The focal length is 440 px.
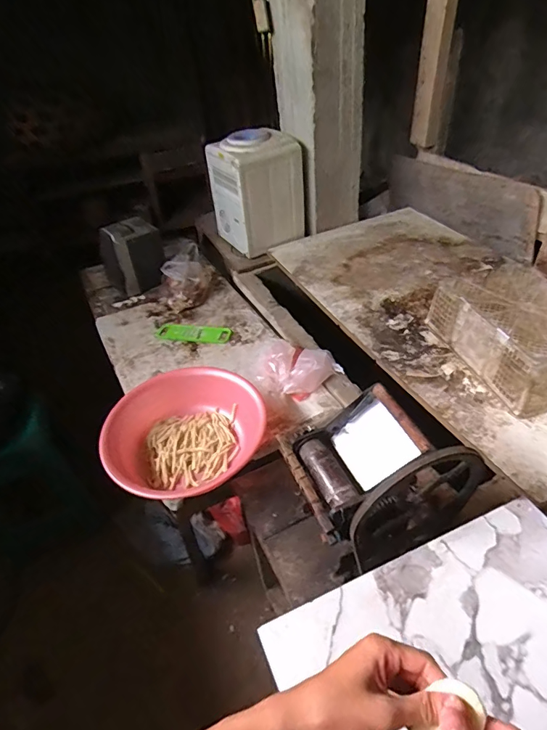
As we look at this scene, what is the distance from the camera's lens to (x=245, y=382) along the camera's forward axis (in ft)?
4.28

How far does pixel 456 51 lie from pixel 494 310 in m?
1.18

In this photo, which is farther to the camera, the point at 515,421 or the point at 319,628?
the point at 515,421

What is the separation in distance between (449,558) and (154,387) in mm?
863

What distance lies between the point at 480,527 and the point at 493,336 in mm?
626

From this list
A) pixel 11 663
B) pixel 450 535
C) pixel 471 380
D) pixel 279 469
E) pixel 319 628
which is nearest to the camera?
pixel 319 628

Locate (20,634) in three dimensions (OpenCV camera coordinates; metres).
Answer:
(-0.882, 0.940, 1.546)

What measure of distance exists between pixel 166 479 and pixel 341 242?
51.82 inches

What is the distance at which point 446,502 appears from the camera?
844mm

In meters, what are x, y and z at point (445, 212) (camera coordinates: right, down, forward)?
(0.770, -0.679, 1.982)

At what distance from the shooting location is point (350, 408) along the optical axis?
2.886 feet

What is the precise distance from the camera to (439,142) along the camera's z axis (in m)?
1.95

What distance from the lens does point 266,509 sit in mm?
1033

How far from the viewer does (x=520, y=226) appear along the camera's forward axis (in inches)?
64.73

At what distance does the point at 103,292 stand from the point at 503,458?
5.428 ft

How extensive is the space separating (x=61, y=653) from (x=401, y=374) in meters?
1.47

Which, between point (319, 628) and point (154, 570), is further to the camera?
point (154, 570)

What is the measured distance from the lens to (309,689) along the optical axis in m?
0.35

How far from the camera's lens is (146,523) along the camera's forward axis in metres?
1.68

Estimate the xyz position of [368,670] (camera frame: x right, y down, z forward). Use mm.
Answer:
(77, 246, 357)

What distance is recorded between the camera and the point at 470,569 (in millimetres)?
673

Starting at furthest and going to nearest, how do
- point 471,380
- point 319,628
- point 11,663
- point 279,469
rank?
point 11,663, point 471,380, point 279,469, point 319,628

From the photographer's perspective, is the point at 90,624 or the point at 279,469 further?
the point at 90,624
